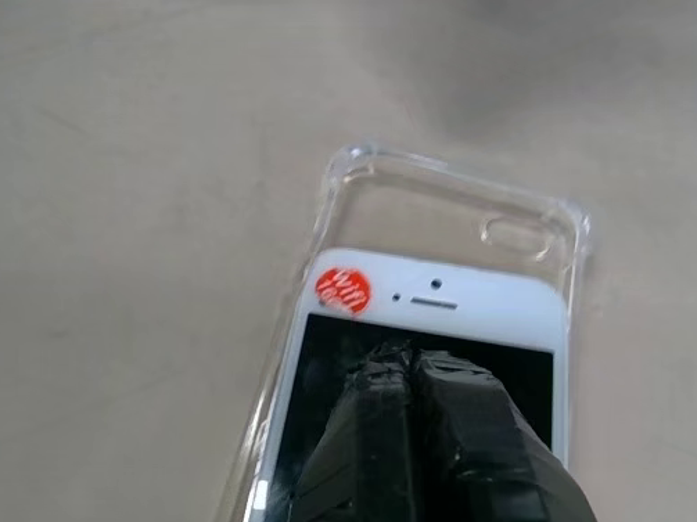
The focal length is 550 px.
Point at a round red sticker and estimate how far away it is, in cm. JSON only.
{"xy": [342, 288], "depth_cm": 12.3}
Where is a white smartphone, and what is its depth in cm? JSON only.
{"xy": [437, 308], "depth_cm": 12.0}
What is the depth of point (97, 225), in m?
0.13
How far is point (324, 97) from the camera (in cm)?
14.5
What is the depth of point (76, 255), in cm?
12.6
